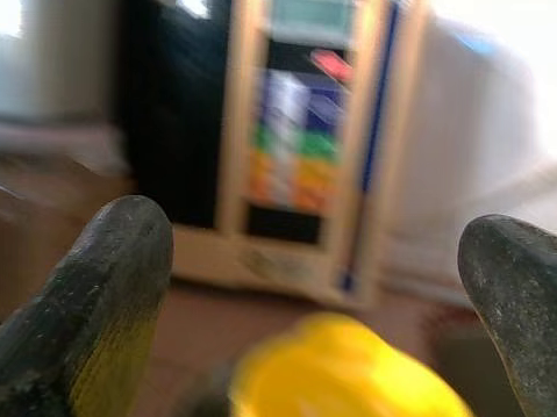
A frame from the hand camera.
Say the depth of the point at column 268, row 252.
0.389 m.
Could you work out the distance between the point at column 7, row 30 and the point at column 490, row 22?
0.445 m.
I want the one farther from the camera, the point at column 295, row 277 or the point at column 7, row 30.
The point at column 295, row 277.
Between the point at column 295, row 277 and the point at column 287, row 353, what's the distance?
0.136 m.
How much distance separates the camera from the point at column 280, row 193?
0.376 m.
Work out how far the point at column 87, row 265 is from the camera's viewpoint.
0.071 m.
